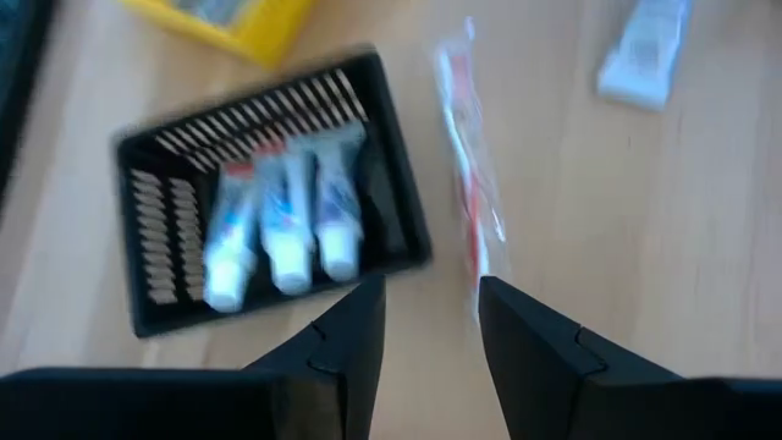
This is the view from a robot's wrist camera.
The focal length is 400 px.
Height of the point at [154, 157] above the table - 3.5 cm.
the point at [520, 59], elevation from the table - 0.0 cm.
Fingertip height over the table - 11.7 cm.
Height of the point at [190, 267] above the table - 1.8 cm.
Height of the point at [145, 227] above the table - 4.4 cm.
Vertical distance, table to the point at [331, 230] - 4.6 cm.
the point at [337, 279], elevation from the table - 5.0 cm.
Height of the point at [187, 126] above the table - 4.6 cm.
